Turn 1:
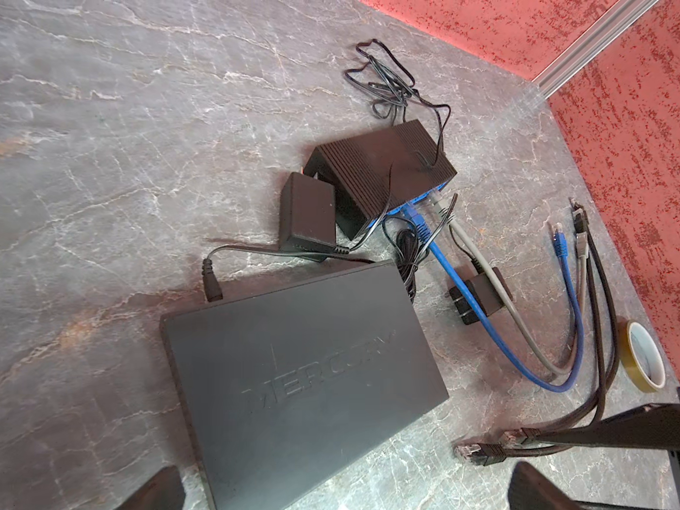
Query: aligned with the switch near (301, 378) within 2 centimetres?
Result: No
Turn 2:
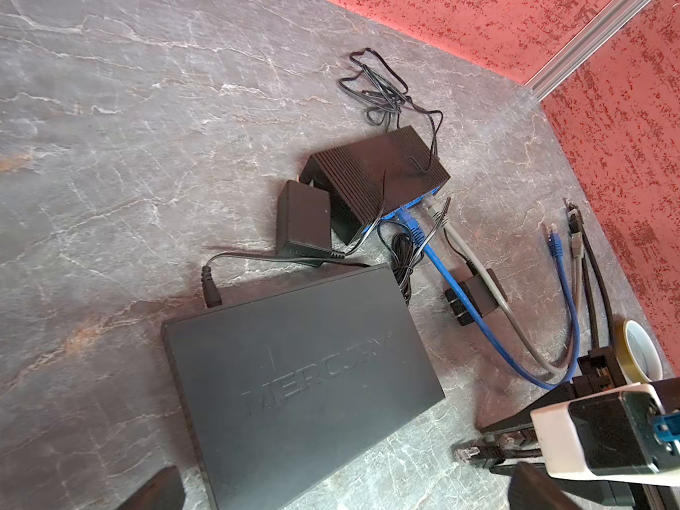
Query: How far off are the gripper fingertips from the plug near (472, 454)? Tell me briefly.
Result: Approximately 21.1 centimetres.
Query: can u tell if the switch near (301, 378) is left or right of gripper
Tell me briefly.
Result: Easy: left.
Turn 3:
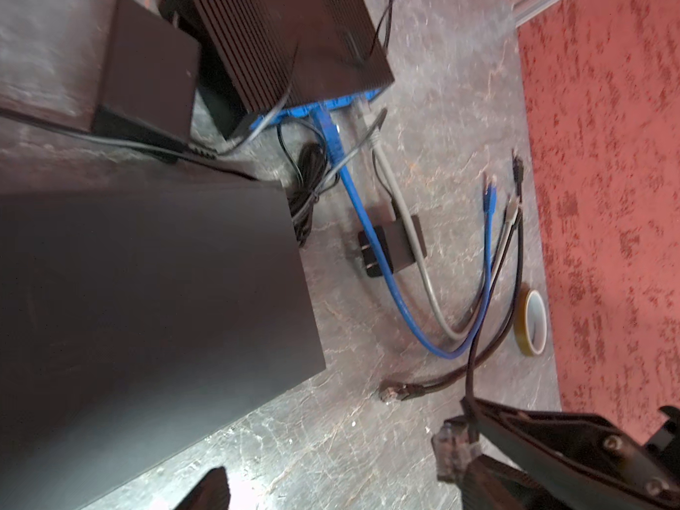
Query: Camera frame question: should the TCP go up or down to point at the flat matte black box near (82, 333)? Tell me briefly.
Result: Up, as the camera sees it.
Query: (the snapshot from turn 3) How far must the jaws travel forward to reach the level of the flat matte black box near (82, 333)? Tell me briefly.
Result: About 3.9 centimetres.
